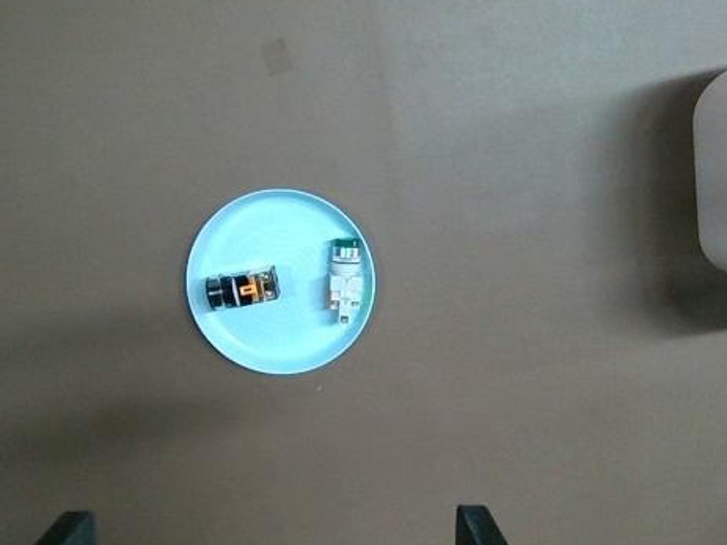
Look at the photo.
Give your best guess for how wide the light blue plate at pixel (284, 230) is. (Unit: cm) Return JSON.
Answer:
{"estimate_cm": 18.5}
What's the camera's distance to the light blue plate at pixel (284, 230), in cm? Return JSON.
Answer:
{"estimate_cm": 60.1}
